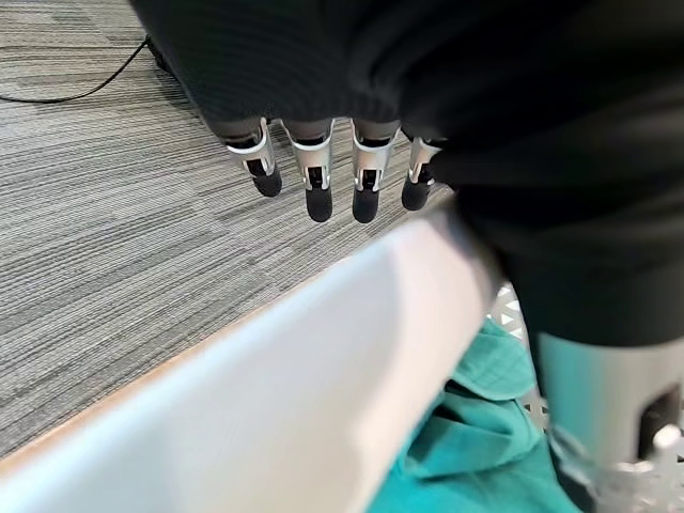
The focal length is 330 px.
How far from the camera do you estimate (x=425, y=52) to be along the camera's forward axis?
5.3 cm

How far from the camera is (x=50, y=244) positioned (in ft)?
1.716

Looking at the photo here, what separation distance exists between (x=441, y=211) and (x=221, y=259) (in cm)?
65.0

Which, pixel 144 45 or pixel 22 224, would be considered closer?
pixel 22 224

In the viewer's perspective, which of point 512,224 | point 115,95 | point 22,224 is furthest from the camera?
point 115,95

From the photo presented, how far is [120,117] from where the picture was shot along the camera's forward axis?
0.694 metres

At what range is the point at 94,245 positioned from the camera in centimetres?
55.6

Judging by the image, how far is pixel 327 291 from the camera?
2.41 inches

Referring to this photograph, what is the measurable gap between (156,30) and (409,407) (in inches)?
3.42

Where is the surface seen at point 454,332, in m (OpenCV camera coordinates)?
(0.022, 0.011, 0.068)

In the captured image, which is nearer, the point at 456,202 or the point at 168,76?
the point at 456,202

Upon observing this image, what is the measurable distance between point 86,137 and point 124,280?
1.032 ft

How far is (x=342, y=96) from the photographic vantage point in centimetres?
7.4

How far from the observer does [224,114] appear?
85mm

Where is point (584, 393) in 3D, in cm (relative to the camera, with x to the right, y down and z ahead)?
(4.7, 2.3, 6.6)

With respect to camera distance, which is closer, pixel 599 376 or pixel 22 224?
pixel 599 376

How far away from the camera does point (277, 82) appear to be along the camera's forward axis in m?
0.072

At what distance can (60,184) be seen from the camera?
0.574m

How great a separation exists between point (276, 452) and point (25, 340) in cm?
58.8

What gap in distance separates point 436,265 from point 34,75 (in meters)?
0.940

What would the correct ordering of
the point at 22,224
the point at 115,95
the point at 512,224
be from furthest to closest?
1. the point at 115,95
2. the point at 22,224
3. the point at 512,224

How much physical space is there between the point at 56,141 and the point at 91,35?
0.339 meters

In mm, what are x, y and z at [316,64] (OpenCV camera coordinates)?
(-6, -42, 65)
